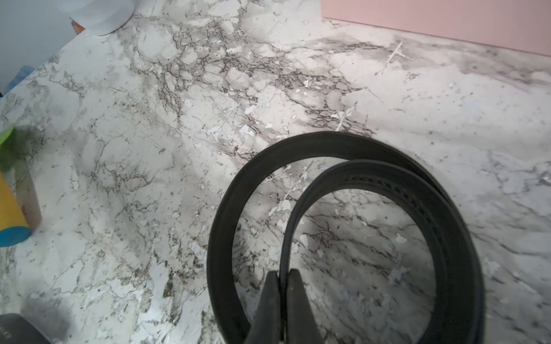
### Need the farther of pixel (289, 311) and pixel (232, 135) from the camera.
Pixel (232, 135).

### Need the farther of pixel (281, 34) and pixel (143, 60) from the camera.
Pixel (143, 60).

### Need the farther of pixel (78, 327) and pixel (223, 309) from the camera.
Pixel (78, 327).

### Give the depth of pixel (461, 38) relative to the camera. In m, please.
0.176 meters.

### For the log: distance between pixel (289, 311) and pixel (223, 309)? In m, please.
0.074 meters.

